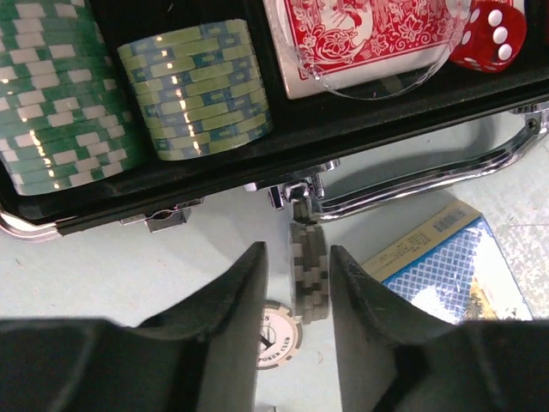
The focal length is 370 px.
Q1. Tell me how far into the scene point [63, 271] sits, measured from the camera. Use centimeters.
A1. ~16.7 centimeters.

Q2. Estimate depth: point [248, 354]. Use centimeters.
A2. ~9.4 centimeters.

Q3. Less than 30 centimeters from the camera: is that where point [274, 60] is? Write 1 for yes and 0 for no.
A3. 1

Q4. How far back from the lens is point [110, 80] (centimeters)?
A4. ~11.3 centimeters.

